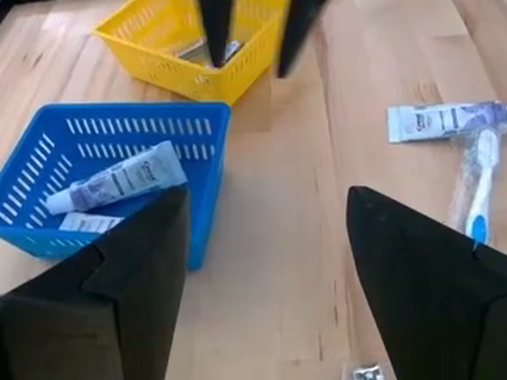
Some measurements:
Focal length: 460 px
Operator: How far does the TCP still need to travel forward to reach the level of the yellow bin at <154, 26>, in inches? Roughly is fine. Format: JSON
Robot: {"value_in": 15}
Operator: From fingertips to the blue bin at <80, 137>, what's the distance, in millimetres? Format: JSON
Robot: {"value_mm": 289}
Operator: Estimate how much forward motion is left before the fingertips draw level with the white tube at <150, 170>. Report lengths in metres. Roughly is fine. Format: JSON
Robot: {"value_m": 0.21}
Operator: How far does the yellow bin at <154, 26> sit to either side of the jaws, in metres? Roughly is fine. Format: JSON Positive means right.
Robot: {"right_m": -0.09}
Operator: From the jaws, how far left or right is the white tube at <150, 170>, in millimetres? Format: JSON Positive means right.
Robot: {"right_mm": -69}
